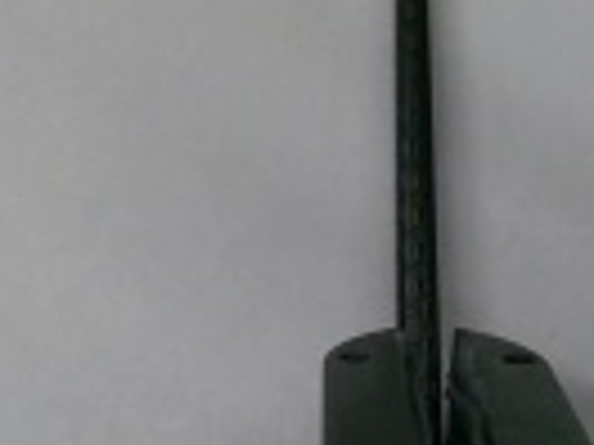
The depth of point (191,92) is 14.2 cm.
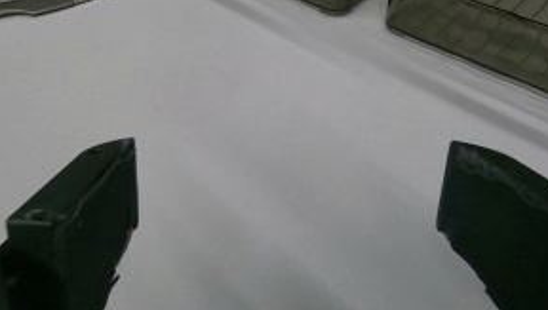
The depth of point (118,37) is 23.1 cm.
